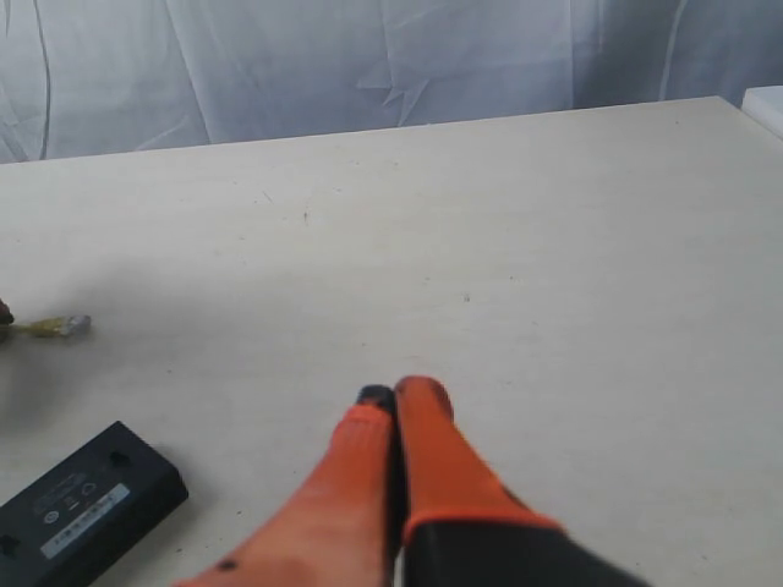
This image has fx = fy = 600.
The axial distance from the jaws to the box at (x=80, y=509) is 125mm.
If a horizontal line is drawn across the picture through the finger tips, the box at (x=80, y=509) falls below it.
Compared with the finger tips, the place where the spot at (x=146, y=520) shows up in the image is lower.
